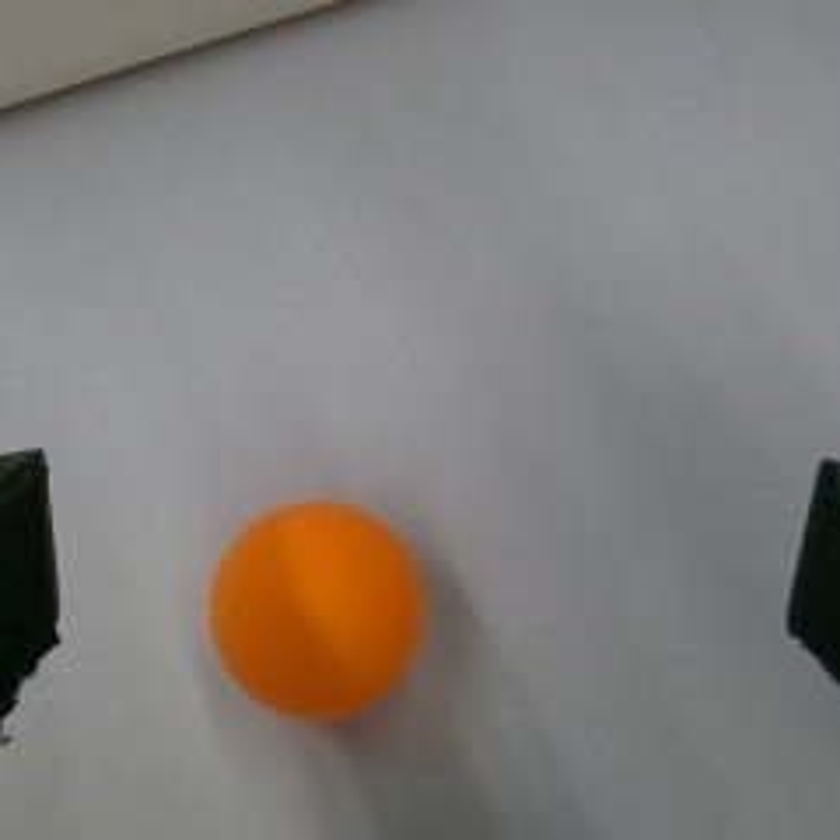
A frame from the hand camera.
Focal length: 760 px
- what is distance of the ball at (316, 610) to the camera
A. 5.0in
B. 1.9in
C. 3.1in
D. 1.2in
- A.
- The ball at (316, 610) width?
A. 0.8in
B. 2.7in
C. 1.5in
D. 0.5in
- C.
